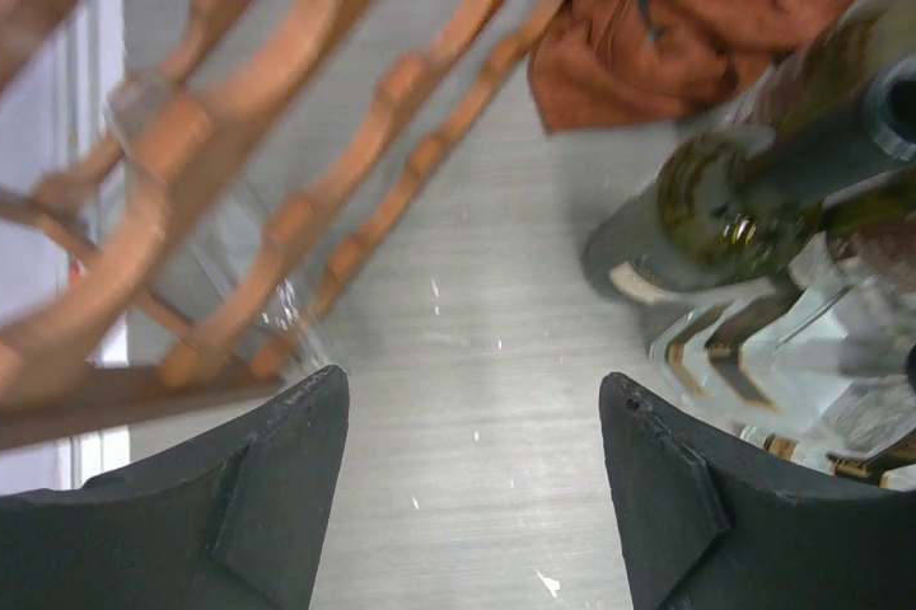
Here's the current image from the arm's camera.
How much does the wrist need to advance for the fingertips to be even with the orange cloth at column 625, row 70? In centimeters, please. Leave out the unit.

32.8

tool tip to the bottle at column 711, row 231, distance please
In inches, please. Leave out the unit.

5.8

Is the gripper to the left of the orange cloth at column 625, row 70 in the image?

Yes

